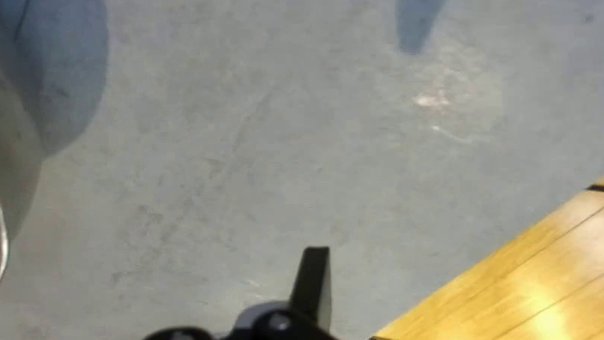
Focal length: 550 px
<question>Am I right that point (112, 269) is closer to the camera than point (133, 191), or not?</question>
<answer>No</answer>
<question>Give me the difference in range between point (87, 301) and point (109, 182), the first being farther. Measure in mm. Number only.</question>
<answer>69</answer>
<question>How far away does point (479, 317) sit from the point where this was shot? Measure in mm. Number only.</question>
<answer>1267</answer>
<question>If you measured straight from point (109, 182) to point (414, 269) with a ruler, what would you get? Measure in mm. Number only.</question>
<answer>160</answer>
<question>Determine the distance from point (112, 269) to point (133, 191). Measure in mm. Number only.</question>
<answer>70</answer>
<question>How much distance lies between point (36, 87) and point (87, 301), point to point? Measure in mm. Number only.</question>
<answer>153</answer>
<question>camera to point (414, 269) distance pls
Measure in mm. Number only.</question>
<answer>258</answer>
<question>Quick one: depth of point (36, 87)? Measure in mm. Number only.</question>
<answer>271</answer>
